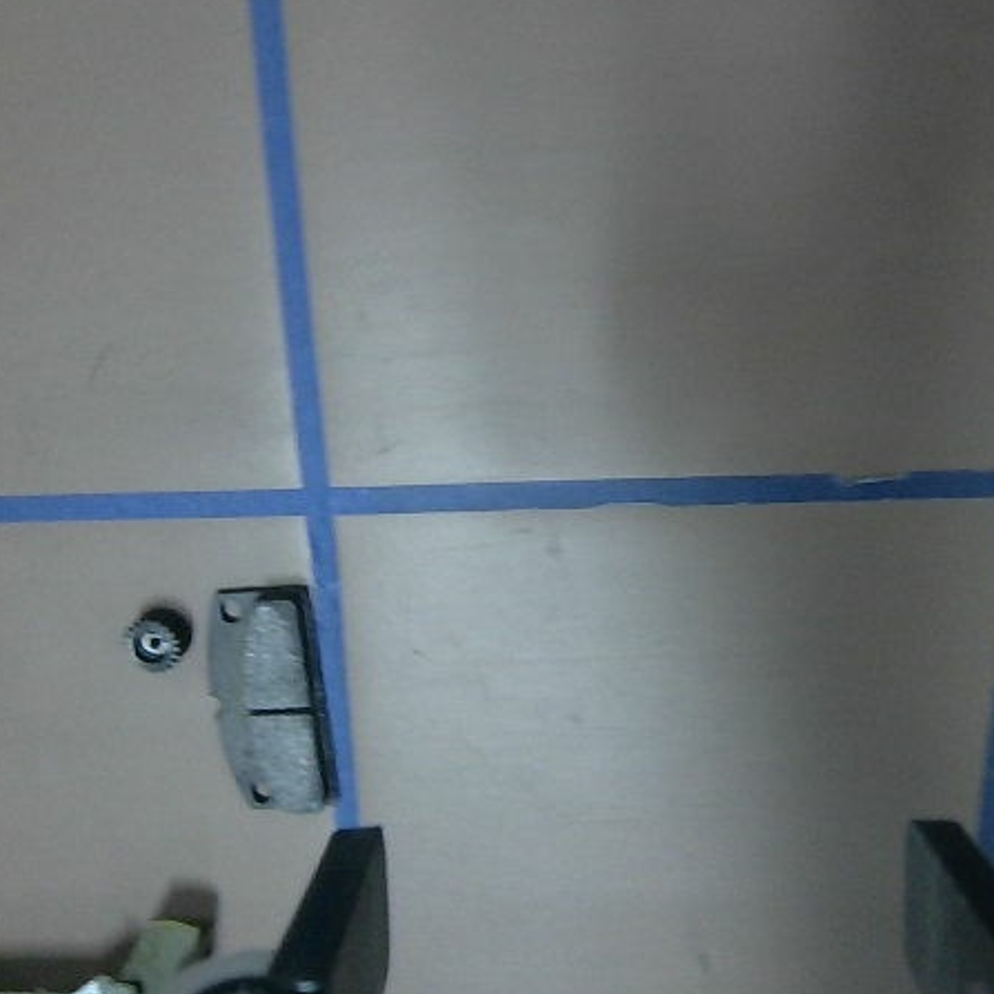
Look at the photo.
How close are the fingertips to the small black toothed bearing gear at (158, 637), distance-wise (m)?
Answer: 0.26 m
